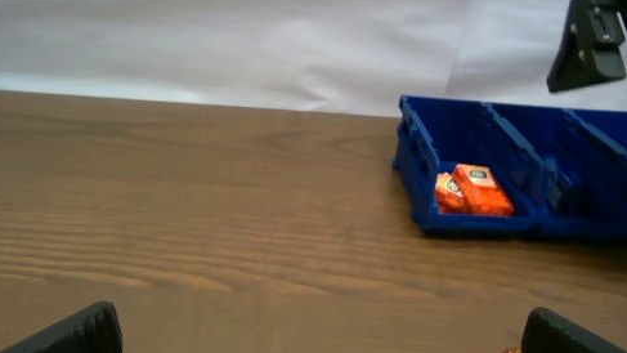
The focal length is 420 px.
1. Checking: how far is the tray @ (x=491, y=223) from pixel (x=605, y=123)? In cm, please. Use a full sentence.
Going straight from the tray @ (x=491, y=223) to pixel (x=605, y=123) covers 24.2 centimeters.
2. depth of the tray @ (x=491, y=223)
In cm, please. Use a full sentence.
The tray @ (x=491, y=223) lies at roughly 37.4 centimeters from the camera.
3. How far is pixel (x=258, y=190) from me, looking through this camera? In cm, please. Use a full sentence.
Seen from the camera, pixel (x=258, y=190) lies at a depth of 43.4 centimeters.
4. Next, the distance between pixel (x=601, y=291) and pixel (x=285, y=228). In cm, please. Use a full sentence.
The vector from pixel (x=601, y=291) to pixel (x=285, y=228) has a length of 27.6 centimeters.
5. How far back from the lens is pixel (x=54, y=305)? In cm, please. Use a full sentence.
In camera coordinates, pixel (x=54, y=305) has a depth of 29.3 centimeters.
6. For pixel (x=601, y=291) and pixel (x=605, y=123), which is farther from the camera? Use a full sentence.
Checking pixel (x=601, y=291) against pixel (x=605, y=123), the farther from the camera turns out to be pixel (x=605, y=123).
7. Depth comparison between pixel (x=285, y=228) and pixel (x=277, y=152): which is farther? Use a full sentence.
Comparing pixel (x=285, y=228) with pixel (x=277, y=152), the object at greater depth is pixel (x=277, y=152).
8. what is distance of pixel (x=419, y=56) to the camera
In cm, please. Use a full sentence.
The distance from the camera to pixel (x=419, y=56) is 55.5 centimeters.
